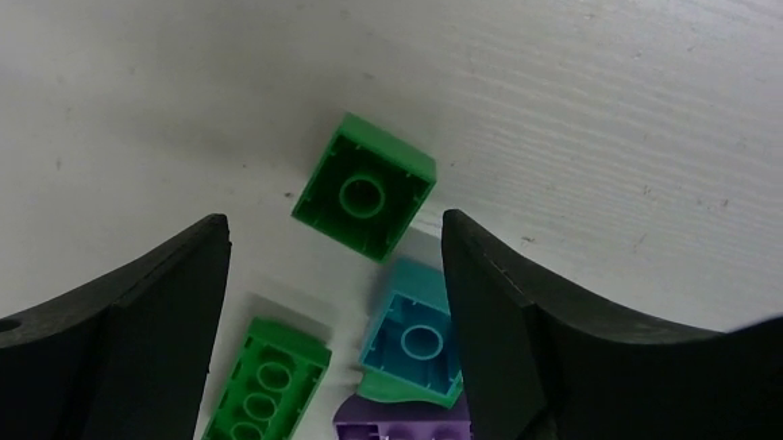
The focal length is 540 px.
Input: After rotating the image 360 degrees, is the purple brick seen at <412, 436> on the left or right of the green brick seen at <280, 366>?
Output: Right.
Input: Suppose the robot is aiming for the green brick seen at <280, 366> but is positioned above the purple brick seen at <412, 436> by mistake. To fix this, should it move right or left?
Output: Left.
